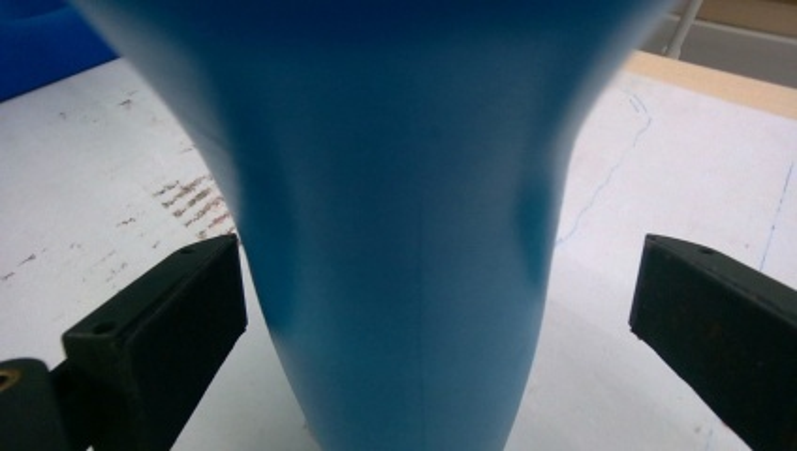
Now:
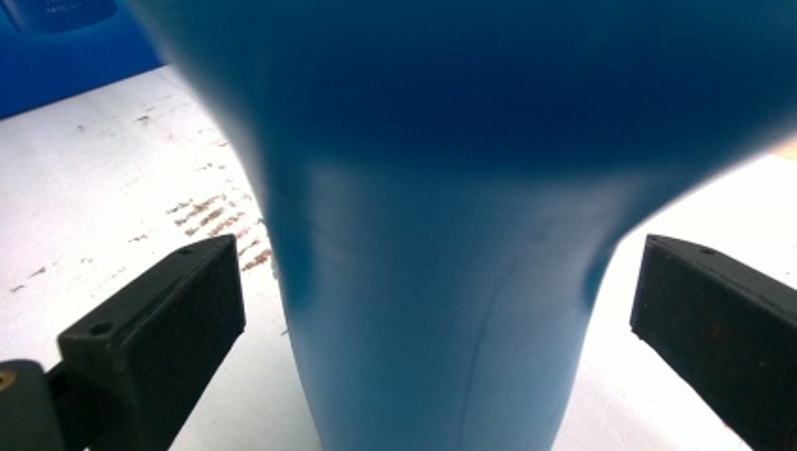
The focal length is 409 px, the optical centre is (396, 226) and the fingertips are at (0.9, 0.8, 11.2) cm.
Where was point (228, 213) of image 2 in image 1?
[215, 193]
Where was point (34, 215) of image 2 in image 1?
[21, 202]
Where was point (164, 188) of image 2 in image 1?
[150, 171]
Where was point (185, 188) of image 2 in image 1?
[170, 171]
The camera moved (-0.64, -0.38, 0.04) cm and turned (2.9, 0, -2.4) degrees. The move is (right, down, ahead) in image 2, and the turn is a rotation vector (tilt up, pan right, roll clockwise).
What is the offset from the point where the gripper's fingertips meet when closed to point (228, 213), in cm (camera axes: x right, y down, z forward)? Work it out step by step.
In image 1: (215, 193)
Lens distortion: small
Corrected for the turn = (215, 193) rotated by (-2.9, 0, 2.4) degrees = (217, 206)
Shift in x = 217 - 228 = -11 px
Pixels from centre = 217 - 396 = -179 px
Depth = (focal length * move right - pixels from centre * move ahead) / shift = (409 * (-0.64) - (-179) * 0.04) / (-11) = (-261.76 - (-7.16)) / (-11) = -254.6 / (-11) = 23.1 cm
Right of the camera = (x - centre x) * depth / focal length = (228 - 396) * 23.1 / 409 = -9.5 cm
Down from the camera = (y - centre y) * depth / focal length = (213 - 226) * 23.1 / 409 = -0.7 cm
Offset = (right, down, depth) - fingertips = (-9.5, -0.7, 23.1) - (0.9, 0.8, 11.2) = (-10.4, -1.5, 11.9) cm
Would closing now pinch that exact spot? no
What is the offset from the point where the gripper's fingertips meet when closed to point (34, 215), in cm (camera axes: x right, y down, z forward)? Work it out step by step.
In image 1: (21, 202)
Lens distortion: small
Corrected for the turn = (21, 202) rotated by (-2.9, 0, 2.4) degrees = (23, 207)
Shift in x = 23 - 34 = -11 px
Pixels from centre = 23 - 396 = -373 px
Depth = (focal length * move right - pixels from centre * move ahead) / shift = (409 * (-0.64) - (-373) * 0.04) / (-11) = (-261.76 - (-14.92)) / (-11) = -246.84 / (-11) = 22.4 cm
Right of the camera: about -20.0 cm
Down from the camera: about -0.6 cm
Offset = (right, down, depth) - fingertips = (-20.0, -0.6, 22.4) - (0.9, 0.8, 11.2) = (-20.9, -1.4, 11.2) cm
Would closing now pinch that exact spot? no
